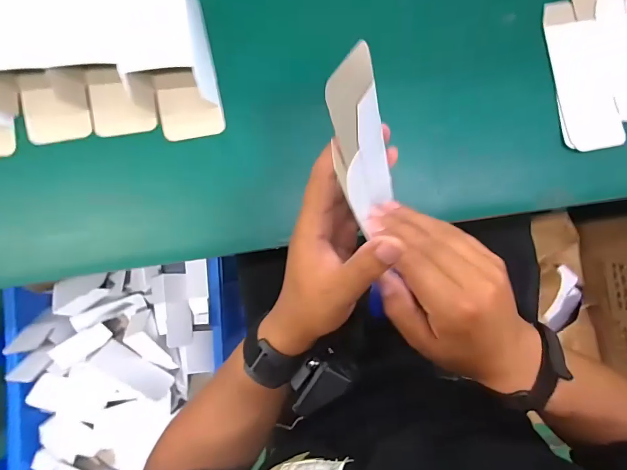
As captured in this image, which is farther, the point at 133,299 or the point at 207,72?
the point at 133,299

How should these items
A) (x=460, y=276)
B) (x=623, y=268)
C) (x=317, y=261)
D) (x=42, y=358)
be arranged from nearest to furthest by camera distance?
(x=460, y=276)
(x=317, y=261)
(x=42, y=358)
(x=623, y=268)

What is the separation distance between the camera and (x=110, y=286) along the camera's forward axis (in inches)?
30.89

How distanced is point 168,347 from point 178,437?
426 millimetres

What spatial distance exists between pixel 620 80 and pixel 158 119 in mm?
523

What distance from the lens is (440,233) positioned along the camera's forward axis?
0.25 meters

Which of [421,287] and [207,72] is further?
[207,72]

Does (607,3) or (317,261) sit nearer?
(317,261)

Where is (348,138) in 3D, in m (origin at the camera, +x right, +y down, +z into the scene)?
(0.023, -0.061, 0.229)

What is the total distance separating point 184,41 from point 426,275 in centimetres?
32.4

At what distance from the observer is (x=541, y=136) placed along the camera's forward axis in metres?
0.39

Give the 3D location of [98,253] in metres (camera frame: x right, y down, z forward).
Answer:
(-0.226, 0.020, 0.423)

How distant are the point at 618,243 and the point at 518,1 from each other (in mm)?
797

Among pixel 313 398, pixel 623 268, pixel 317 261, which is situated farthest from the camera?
pixel 623 268

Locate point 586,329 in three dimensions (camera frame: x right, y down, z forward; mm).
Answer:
(759, 263, 926)

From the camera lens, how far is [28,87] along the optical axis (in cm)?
41.2

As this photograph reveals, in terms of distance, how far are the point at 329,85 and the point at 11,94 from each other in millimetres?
371

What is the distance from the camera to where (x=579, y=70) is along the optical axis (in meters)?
0.39

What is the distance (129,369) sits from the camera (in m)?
0.73

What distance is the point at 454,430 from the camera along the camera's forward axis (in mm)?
307

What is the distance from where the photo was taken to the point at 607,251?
91.0 centimetres

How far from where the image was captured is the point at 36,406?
2.658 feet

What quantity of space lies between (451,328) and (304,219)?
0.12 meters
